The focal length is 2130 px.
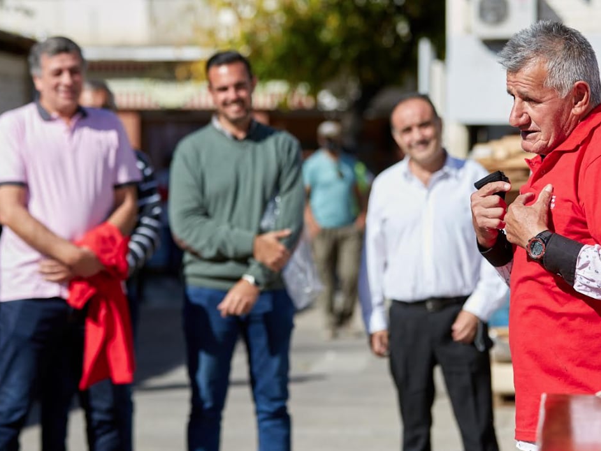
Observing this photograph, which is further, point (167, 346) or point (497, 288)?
point (167, 346)

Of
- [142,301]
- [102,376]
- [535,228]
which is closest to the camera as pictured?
[535,228]

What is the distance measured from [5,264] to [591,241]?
4.19m

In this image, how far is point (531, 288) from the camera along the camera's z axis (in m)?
6.03

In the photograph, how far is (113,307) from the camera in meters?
9.48

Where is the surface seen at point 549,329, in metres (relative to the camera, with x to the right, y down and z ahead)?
(0.70, 0.29, 5.98)

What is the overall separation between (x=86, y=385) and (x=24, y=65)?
1380 inches

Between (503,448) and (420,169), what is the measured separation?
10.8ft

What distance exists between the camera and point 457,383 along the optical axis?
9715mm

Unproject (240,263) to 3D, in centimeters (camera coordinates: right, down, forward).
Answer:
(-28, 17, 979)

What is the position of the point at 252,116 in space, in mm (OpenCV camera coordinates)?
(-235, -535, 10469)

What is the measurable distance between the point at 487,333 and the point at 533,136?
389 cm

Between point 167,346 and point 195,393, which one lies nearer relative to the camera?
point 195,393

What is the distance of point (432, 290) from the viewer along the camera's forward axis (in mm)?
9695

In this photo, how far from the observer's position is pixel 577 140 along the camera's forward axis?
19.2 feet

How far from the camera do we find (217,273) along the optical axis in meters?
9.78

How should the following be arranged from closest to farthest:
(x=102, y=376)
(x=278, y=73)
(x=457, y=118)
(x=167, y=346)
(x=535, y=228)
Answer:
1. (x=535, y=228)
2. (x=102, y=376)
3. (x=457, y=118)
4. (x=167, y=346)
5. (x=278, y=73)

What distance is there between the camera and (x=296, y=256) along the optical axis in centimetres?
1004

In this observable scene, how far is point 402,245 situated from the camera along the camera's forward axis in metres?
9.88

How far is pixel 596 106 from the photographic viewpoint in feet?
19.6

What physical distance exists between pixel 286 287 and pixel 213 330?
442mm

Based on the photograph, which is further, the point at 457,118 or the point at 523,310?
the point at 457,118

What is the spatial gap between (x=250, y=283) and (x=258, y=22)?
97.2 feet
